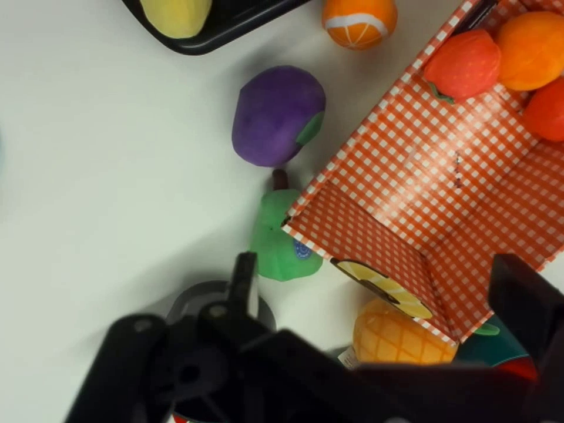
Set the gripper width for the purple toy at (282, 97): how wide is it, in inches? Probably around 2.6 inches.
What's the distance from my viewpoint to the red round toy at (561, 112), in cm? Its depth is about 32.5 centimetres.
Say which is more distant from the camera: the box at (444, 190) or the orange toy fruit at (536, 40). That's the box.
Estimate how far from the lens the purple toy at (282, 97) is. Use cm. 31.9 centimetres or so.
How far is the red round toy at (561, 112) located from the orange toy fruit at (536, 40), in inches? Best guess: 2.3 inches.
